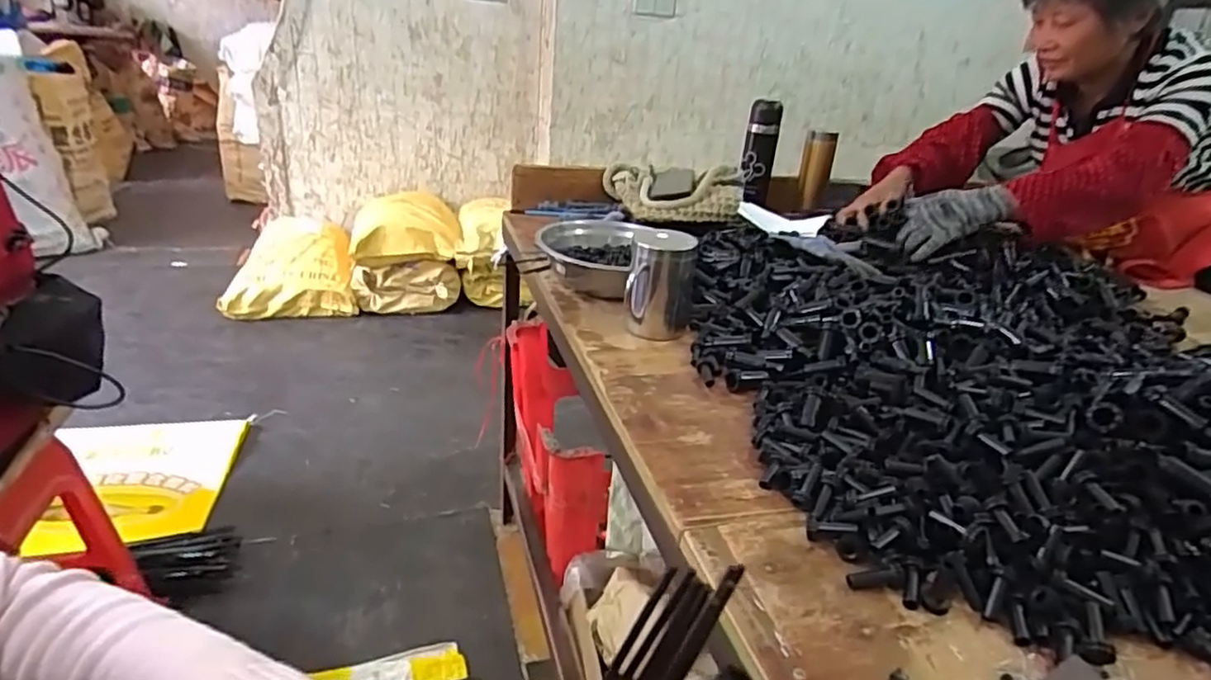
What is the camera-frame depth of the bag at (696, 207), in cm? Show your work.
Edge pixels: (603, 188), (743, 191)
True span across the line of sight: about 26.7 cm
Span in pixels = sqrt((743 - 603)^2 + (191 - 188)^2) = 140 px
Focal length: about 650 px
Distance = focal length * true span / span in pixels = 650 * 26.7 / 140 = 124.0 cm
